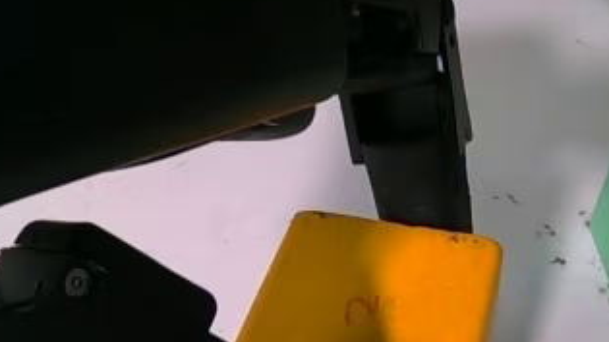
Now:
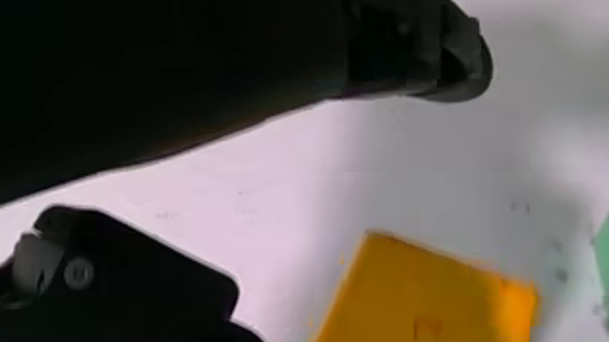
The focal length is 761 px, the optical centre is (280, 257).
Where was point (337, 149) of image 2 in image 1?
[305, 163]
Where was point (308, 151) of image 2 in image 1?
[275, 168]
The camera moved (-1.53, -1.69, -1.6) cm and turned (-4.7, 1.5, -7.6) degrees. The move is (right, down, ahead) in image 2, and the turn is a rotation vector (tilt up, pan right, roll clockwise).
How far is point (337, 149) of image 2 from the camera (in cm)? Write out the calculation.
Same point in image 1: (305, 163)
Lens distortion: small
Without the rotation = (305, 163) rotated by (4.7, -1.5, 7.6) degrees = (302, 102)
Disparity in y = 102 − 149 = -47 px
Pixels from centre = 102 − 257 = -155 px
Depth = (focal length × move down − pixels from centre × move ahead) ÷ disparity = (761 × (-1.69) − (-155) × (-1.6)) ÷ (-47) = (-1286.09 − 248) ÷ (-47) = -1534.09 ÷ (-47) = 32.6 cm
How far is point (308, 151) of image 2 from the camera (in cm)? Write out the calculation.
Same point in image 1: (275, 168)
Lens distortion: small
Without the rotation = (275, 168) rotated by (4.7, -1.5, 7.6) degrees = (271, 103)
Disparity in y = 103 − 151 = -48 px
Pixels from centre = 103 − 257 = -154 px
Depth = (focal length × move down − pixels from centre × move ahead) ÷ disparity = (761 × (-1.69) − (-154) × (-1.6)) ÷ (-48) = (-1286.09 − 246.4) ÷ (-48) = -1532.49 ÷ (-48) = 31.9 cm
